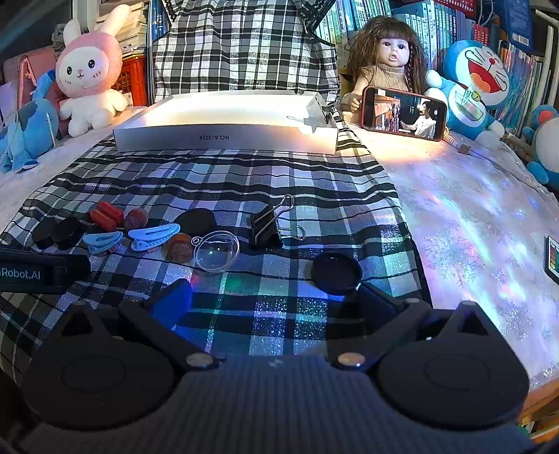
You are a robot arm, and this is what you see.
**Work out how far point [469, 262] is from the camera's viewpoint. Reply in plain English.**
170 millimeters.

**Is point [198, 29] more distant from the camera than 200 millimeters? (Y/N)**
Y.

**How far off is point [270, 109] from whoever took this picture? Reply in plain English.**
452 millimeters from the camera.

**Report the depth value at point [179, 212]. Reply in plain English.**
Somewhere near 211 millimeters.

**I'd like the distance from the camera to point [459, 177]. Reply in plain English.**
It's roughly 285 millimeters from the lens.

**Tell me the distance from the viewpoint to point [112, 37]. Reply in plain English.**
It's about 365 millimeters away.

